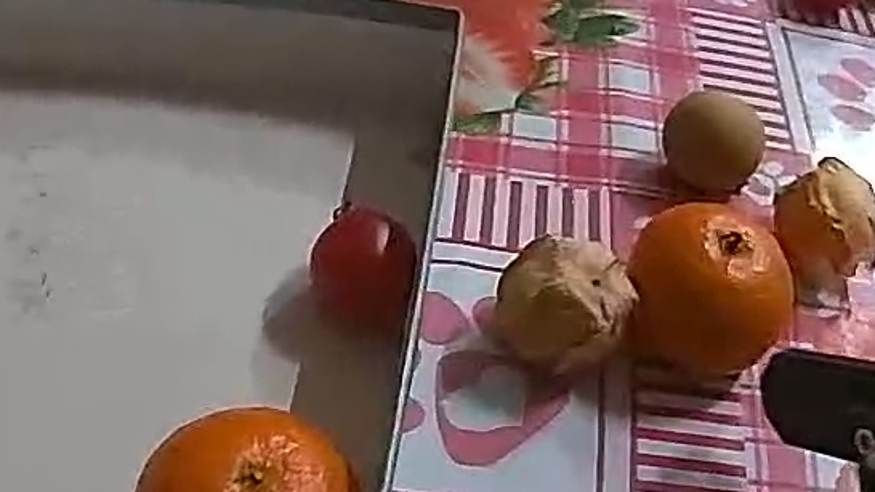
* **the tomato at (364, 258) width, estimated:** 22 mm
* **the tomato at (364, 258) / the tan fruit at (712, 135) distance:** 97 mm
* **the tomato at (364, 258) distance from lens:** 202 mm
